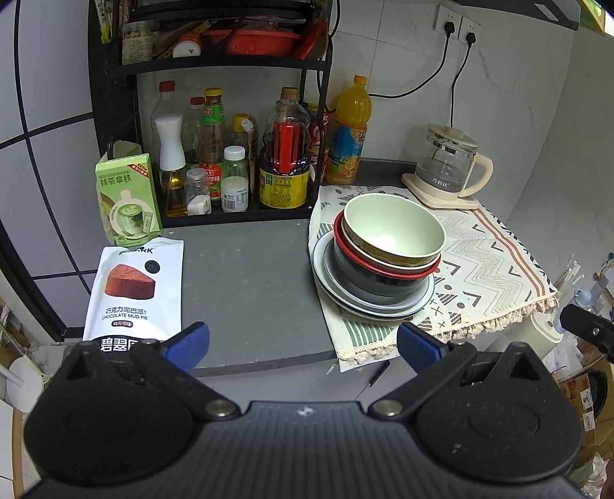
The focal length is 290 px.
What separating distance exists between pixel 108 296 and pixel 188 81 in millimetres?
473

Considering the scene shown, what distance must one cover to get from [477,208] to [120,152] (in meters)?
0.971

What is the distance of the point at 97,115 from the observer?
495mm

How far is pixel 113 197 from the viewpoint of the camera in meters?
0.396

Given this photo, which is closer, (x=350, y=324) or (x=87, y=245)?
(x=350, y=324)

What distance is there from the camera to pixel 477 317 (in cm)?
44.7

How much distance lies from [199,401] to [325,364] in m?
0.378

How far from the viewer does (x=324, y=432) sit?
51 mm

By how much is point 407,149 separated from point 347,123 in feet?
0.931

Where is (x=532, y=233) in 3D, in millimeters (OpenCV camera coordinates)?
(1105, -111, 1049)

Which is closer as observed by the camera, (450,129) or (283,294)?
(283,294)

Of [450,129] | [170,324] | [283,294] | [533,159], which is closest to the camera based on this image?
[170,324]

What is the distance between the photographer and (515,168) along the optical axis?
3.139ft

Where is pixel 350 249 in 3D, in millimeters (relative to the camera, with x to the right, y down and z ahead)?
(60, -9, 371)

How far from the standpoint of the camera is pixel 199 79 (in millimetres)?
510

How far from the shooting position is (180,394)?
0.063m

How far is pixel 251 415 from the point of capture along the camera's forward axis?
0.057 metres

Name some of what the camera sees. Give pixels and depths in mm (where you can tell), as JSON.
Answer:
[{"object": "white snack bag", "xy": [134, 284], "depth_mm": 364}, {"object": "grey counter", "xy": [246, 288], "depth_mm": 443}, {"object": "glass kettle", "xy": [449, 165]}, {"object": "pale green bowl", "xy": [392, 227], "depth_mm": 451}, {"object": "orange juice bottle", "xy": [349, 134], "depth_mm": 618}, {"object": "patterned cloth", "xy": [495, 265], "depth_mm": 561}]
